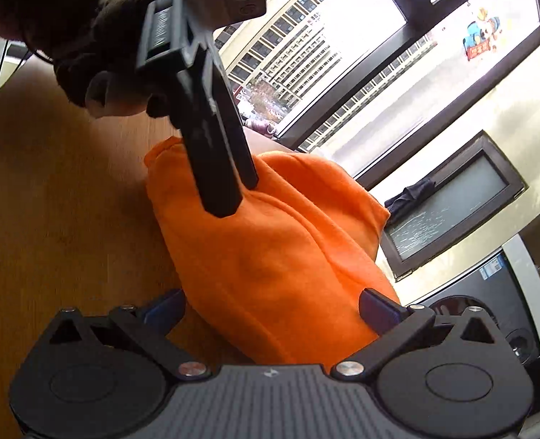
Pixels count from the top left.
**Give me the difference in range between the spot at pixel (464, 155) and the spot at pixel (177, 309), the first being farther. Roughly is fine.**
1.1 metres

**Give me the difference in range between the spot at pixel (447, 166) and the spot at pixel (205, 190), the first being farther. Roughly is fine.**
1.2 metres

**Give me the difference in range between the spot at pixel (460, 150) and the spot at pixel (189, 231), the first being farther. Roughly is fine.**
1.1 metres

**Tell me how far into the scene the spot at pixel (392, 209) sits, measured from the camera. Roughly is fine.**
1.5 metres

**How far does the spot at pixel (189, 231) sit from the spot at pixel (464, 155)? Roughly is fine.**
1.6 metres

